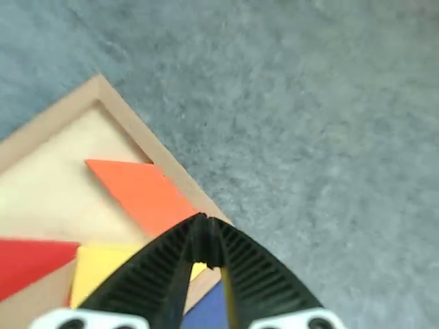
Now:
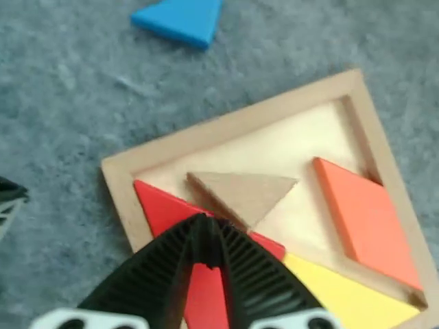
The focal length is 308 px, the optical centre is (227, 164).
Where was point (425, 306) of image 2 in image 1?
hidden
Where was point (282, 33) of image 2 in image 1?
[29, 66]
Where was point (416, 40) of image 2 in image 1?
[158, 32]
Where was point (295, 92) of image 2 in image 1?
[50, 112]
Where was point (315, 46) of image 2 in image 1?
[63, 67]
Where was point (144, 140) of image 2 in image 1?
out of view
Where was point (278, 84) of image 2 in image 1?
[38, 110]
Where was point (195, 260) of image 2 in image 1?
on the gripper
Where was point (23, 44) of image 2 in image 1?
out of view
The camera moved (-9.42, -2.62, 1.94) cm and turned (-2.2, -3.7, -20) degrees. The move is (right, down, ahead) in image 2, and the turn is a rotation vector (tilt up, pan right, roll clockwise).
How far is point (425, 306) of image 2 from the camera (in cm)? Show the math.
Match in image 1: hidden, so can't triangulate
Depth by eye ≈ 14.0 cm
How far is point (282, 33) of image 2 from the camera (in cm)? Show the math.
Match in image 1: (29, 66)
Lens distortion: small
With the camera's turn undone = (29, 66) rotated by (2.2, 3.7, 20) degrees = (99, -1)
Parallax in x = 99 - 282 = -183 px
Pixels from centre = 99 - 227 = -128 px
Depth = (focal length × move right - pixels from centre × move ahead) / parallax = (308 × (-9.42) - (-128) × 1.94) / (-183) = (-2901.36 - (-248.32)) / (-183) = -2653.04 / (-183) = 14.5 cm
